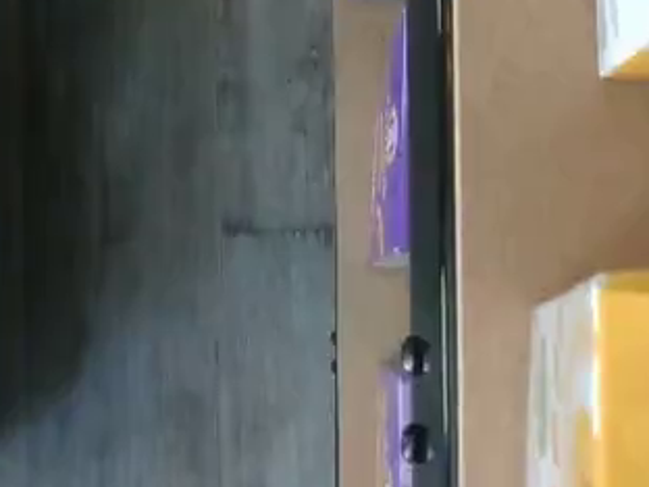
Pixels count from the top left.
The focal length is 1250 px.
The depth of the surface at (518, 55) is 0.249 m.
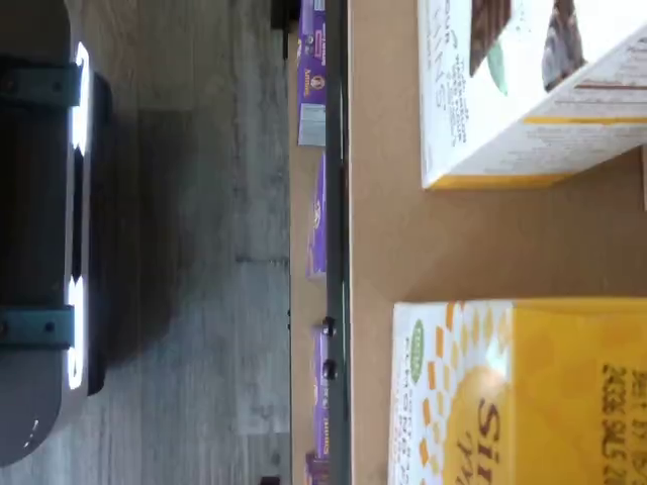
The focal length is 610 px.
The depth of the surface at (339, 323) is 0.275 m.
